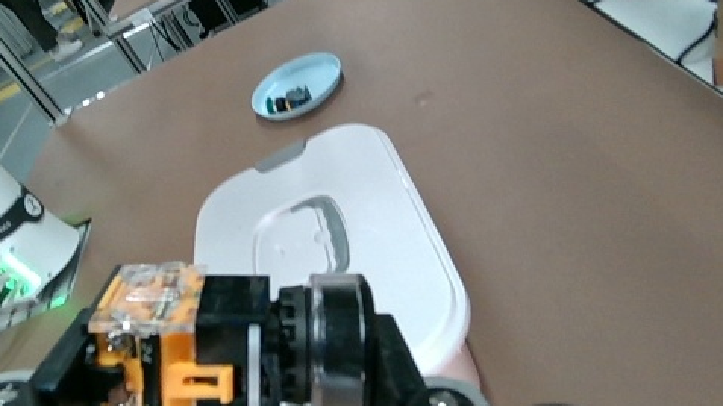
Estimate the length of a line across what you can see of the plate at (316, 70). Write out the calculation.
Actual span ≈ 18.1 cm
Edges: (253, 109), (340, 65)
Apparent span = √((340 - 253)² + (109 - 65)²) = 97 px
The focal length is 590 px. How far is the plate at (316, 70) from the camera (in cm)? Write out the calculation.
Distance = focal length × actual span / apparent span = 590 × 18.1 / 97 = 110.1 cm
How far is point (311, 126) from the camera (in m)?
1.007
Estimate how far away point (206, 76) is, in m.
1.384
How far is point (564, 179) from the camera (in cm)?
67.3
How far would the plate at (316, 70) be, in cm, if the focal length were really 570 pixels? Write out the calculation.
Distance = focal length × actual span / apparent span = 570 × 18.1 / 97 = 106.4 cm
